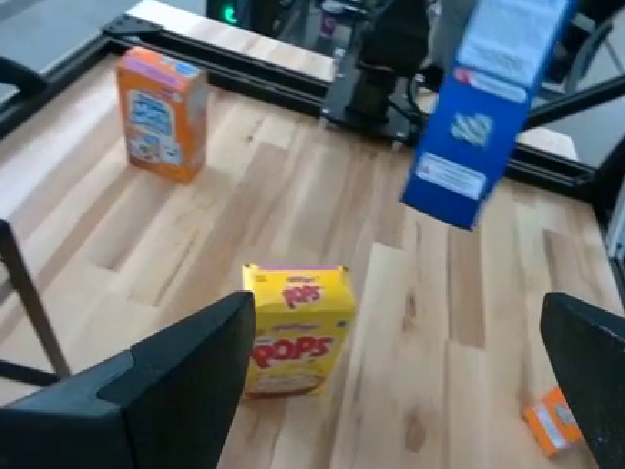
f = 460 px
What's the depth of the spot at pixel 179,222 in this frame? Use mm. 492 millimeters.
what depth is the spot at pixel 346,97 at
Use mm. 666 millimeters.
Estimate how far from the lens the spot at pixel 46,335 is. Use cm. 30.5 centimeters.
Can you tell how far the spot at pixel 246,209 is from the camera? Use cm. 52.0 centimeters.
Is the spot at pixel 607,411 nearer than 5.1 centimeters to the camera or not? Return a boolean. False
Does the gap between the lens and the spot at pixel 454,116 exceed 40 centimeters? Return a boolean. False
